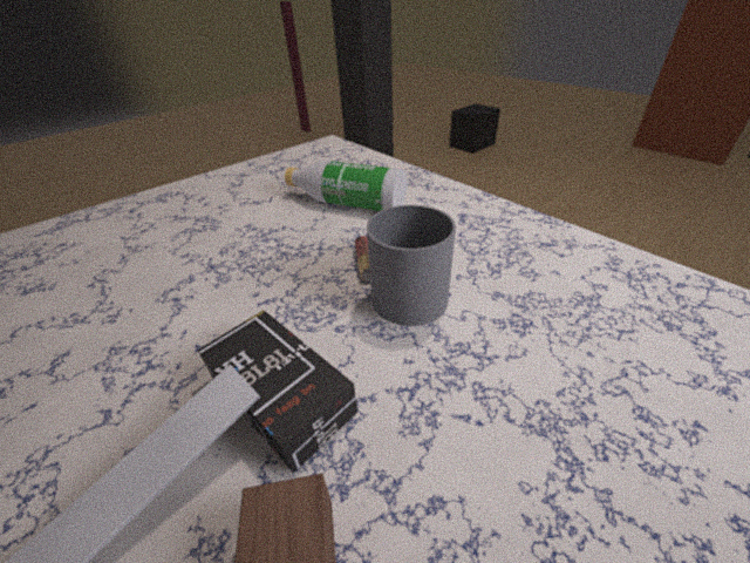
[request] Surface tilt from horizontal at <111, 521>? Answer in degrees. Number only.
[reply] 12
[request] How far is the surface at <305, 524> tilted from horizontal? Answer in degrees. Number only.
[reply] 0
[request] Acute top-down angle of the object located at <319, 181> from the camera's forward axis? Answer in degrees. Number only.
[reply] 65
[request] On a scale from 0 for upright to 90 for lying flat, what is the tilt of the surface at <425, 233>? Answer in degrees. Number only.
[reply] 0
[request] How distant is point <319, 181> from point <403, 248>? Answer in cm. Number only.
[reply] 21.4
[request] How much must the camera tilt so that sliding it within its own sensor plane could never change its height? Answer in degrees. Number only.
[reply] 51
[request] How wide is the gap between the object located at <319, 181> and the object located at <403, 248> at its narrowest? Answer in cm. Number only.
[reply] 9.4
